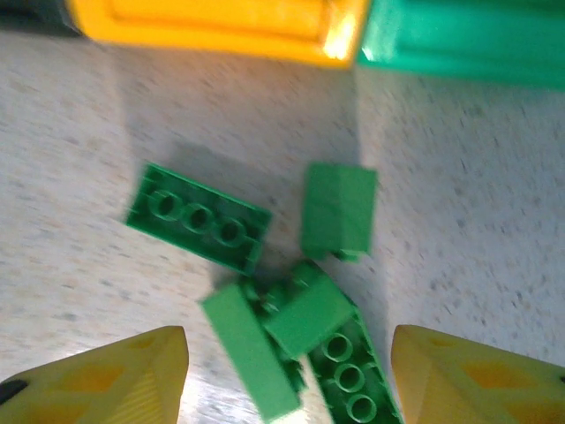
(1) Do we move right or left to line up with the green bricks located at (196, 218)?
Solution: Left.
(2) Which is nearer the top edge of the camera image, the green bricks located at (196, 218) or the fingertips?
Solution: The green bricks located at (196, 218) is closer to the top edge than the fingertips.
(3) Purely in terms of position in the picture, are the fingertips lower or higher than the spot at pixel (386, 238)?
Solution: In the picture, the fingertips appear lower than the spot at pixel (386, 238).
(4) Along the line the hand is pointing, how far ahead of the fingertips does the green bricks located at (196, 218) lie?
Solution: 3.1in more.
